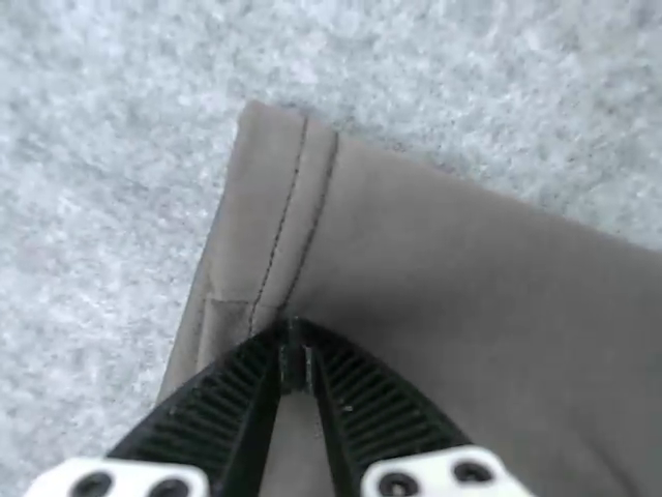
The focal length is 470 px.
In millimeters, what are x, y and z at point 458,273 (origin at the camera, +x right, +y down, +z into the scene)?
(33, 7, 114)

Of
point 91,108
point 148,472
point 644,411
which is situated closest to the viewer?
point 148,472

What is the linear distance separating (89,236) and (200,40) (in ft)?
0.17

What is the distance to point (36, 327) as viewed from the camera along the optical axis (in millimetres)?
118

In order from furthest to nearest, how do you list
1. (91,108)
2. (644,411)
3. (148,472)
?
(644,411) → (91,108) → (148,472)

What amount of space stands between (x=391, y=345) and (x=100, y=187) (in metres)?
0.08

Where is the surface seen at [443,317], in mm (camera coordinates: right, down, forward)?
(31, 18, 117)

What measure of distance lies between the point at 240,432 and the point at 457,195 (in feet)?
0.23

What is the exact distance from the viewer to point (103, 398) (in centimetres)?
12.5

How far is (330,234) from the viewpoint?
4.33 inches

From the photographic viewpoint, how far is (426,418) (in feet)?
0.28

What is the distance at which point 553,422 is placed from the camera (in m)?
0.13

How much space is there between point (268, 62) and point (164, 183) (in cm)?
3.6

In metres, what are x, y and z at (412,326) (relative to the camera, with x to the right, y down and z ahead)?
(0.023, 0.021, 0.118)

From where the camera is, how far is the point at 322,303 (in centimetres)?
11.6

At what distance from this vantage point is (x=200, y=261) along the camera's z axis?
0.375ft

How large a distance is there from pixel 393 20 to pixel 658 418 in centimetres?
12.5

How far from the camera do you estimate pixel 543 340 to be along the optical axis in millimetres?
120

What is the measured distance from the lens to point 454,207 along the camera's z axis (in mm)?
109

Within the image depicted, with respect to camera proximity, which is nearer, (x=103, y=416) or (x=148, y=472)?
(x=148, y=472)

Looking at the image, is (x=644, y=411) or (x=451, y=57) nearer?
(x=451, y=57)

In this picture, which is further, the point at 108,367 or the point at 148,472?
the point at 108,367

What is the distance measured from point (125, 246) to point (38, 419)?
5.7 cm
